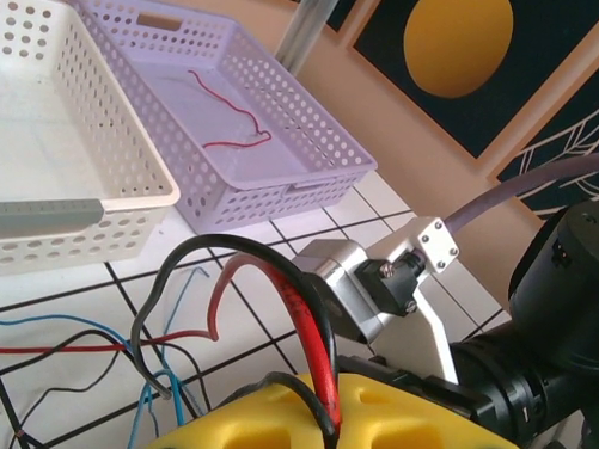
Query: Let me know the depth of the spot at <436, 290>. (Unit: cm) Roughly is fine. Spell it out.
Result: Sixty-one centimetres.
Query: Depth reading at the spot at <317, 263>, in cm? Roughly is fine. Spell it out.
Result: Twenty centimetres.
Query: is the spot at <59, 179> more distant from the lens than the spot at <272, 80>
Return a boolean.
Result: False
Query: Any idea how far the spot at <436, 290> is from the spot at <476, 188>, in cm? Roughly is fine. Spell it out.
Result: Twenty-two centimetres.
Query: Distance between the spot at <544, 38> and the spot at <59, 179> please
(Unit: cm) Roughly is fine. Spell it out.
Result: Sixty-four centimetres.
